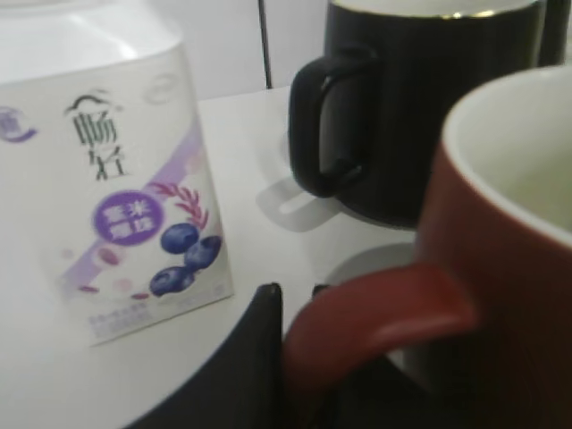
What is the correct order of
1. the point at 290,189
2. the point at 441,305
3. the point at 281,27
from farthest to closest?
the point at 281,27 > the point at 290,189 > the point at 441,305

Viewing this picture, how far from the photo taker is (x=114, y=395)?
0.14 metres

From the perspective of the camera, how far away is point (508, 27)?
0.14 meters

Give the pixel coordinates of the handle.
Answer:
(375, 314)

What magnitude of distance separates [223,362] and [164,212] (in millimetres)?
62

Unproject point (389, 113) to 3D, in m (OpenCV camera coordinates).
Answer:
(0.038, -0.031, 0.161)

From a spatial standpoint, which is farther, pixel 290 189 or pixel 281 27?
pixel 281 27

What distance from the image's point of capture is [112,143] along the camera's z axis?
114 mm

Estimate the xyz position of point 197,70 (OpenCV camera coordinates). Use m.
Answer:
(-0.061, -0.088, 0.301)

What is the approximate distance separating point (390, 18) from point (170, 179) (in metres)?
0.09

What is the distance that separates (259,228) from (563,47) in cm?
19.9

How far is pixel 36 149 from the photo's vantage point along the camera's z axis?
10.9 cm

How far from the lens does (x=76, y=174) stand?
11.5 cm

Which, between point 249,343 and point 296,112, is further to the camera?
point 296,112

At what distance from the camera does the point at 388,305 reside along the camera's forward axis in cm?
7.2

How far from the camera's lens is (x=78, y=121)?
109 mm

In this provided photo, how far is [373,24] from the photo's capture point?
0.15 m

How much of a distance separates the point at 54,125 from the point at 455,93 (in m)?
0.12
